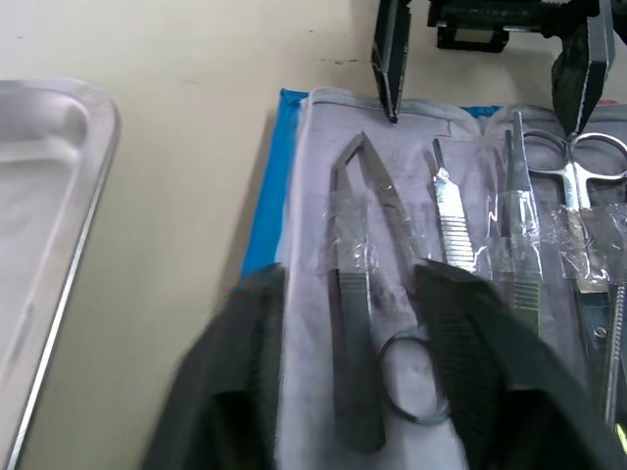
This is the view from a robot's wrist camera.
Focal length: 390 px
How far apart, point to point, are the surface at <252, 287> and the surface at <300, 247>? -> 4.2 centimeters
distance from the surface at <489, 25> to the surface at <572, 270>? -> 14.6 centimeters
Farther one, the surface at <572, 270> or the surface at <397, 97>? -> the surface at <397, 97>
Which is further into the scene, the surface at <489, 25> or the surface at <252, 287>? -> the surface at <489, 25>
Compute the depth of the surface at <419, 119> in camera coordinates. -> 18.4 centimeters
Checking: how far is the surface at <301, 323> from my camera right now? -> 11.4 centimeters
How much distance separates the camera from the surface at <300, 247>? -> 12.4 centimeters
